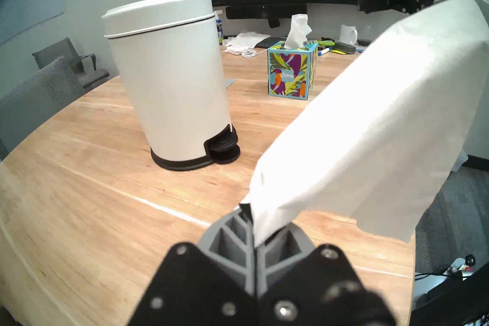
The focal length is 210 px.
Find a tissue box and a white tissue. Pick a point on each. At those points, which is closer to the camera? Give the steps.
Tissue box: pixel (292, 68), depth ≈ 51.9 cm
White tissue: pixel (299, 30), depth ≈ 46.8 cm
Comparison: 46.8 < 51.9
Closer to the camera: white tissue
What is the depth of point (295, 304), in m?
0.052
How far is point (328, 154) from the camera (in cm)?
7.9
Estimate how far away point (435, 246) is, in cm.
91.3
